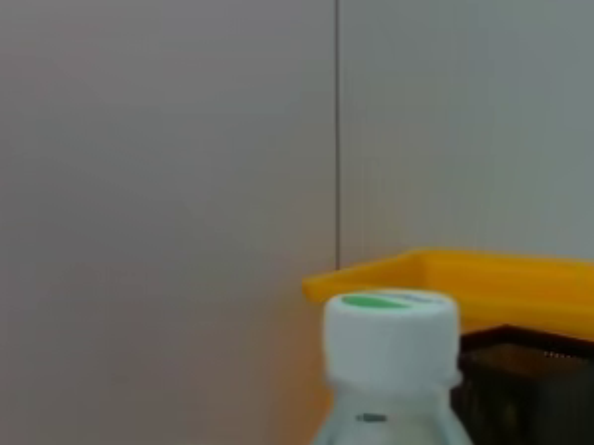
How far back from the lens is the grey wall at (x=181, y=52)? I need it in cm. 60.9 centimetres.
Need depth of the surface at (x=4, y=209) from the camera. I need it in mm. 546 millimetres.
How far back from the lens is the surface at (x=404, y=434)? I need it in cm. 27.4 centimetres.
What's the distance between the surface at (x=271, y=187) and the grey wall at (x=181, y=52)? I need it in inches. 3.7 inches.
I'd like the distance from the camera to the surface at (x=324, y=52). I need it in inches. 27.0 inches.
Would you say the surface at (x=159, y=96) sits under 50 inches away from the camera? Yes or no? Yes.
